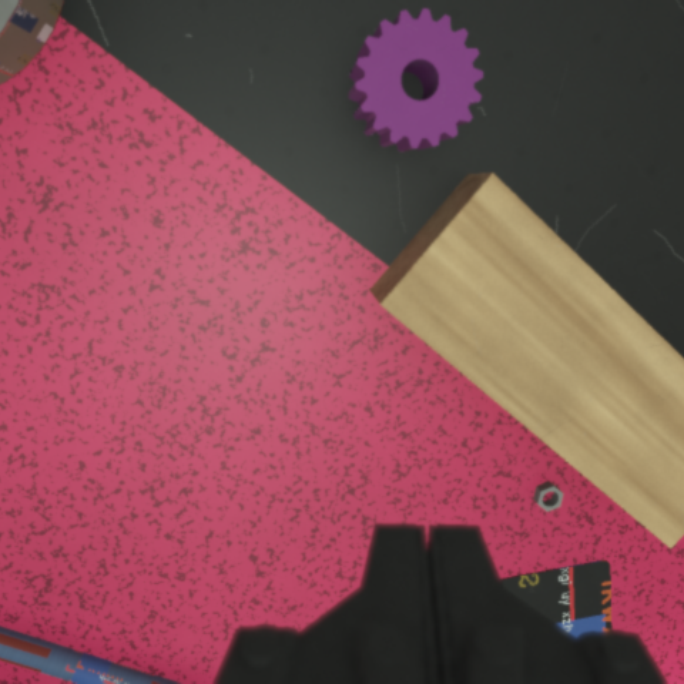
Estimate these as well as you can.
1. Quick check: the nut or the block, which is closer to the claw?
the block
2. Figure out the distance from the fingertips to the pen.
20.2 centimetres
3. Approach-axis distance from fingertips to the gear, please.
13.6 centimetres
